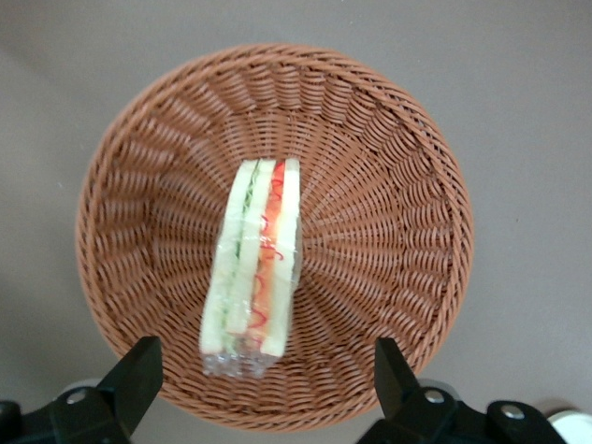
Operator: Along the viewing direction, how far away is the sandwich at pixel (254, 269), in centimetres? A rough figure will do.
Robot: 22 centimetres or so.
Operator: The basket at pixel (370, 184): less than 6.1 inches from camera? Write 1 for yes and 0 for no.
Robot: 0
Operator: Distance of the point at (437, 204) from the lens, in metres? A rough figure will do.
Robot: About 0.27 metres from the camera.
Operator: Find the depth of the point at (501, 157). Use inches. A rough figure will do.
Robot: It's about 12 inches away.
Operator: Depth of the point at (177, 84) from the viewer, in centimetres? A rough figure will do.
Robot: 25 centimetres.
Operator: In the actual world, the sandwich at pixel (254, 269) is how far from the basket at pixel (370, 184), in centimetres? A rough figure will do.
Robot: 13 centimetres
